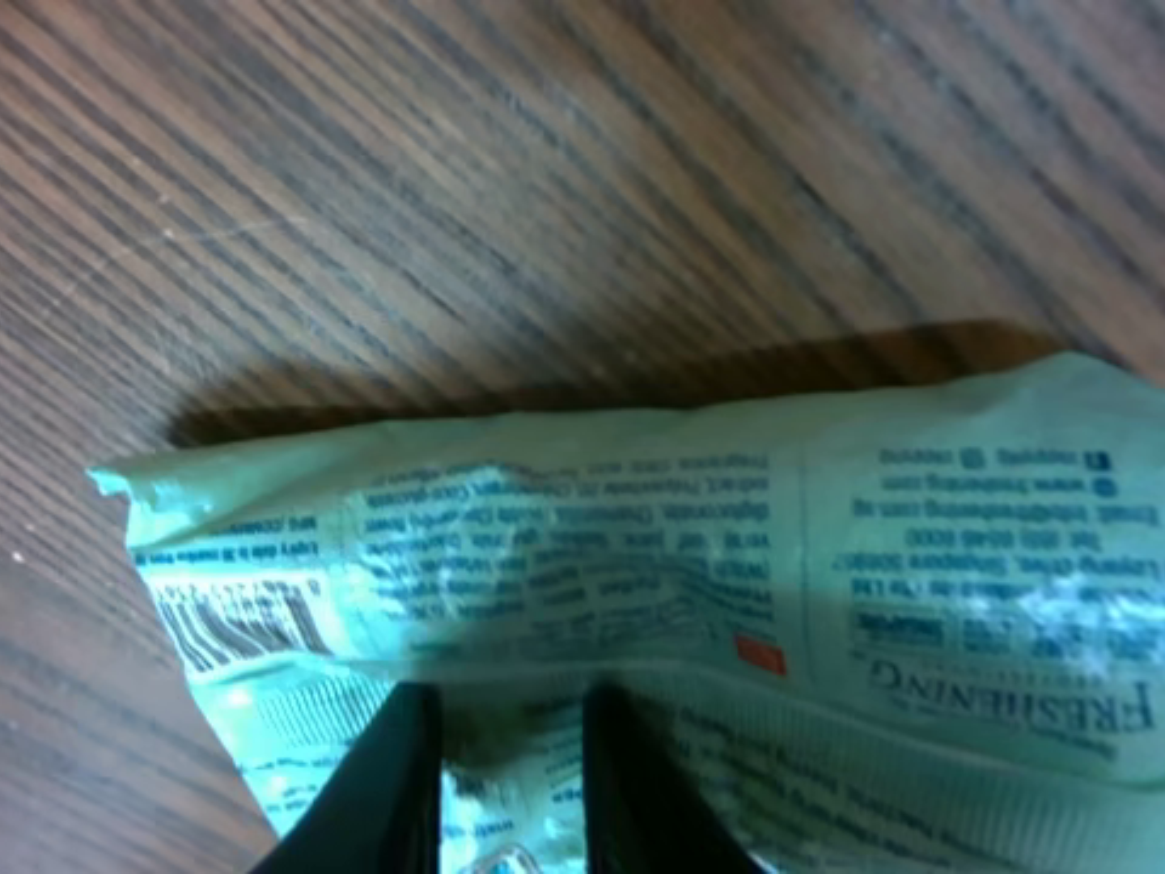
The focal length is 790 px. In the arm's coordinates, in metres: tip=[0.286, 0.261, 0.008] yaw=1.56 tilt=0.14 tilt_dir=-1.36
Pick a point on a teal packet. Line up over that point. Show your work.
Teal packet: pixel (923, 596)
Spot straight below the gripper: (535, 723)
Offset right in the image ≈ 0.037 m
Offset up in the image ≈ 0.029 m
Image right, in the arm's axes = (cos(yaw), sin(yaw)) = (cos(1.56), sin(1.56)) = (0.011, 1.000)
Image up, in the arm's axes = (-sin(yaw), cos(yaw)) = (-1.000, 0.011)
Move = offset right × image right + offset up × image up = 0.037 × (0.011, 1.000) + 0.029 × (-1.000, 0.011) = (-0.029, 0.037) m
Goal = tip + move = (0.286, 0.261) + (-0.029, 0.037) = (0.257, 0.298) m
Distance to move = √((-0.029)² + 0.037²) = 0.047 m
Already lined up (within 0.02 m)? 0.047 ≥ 0.02, so no
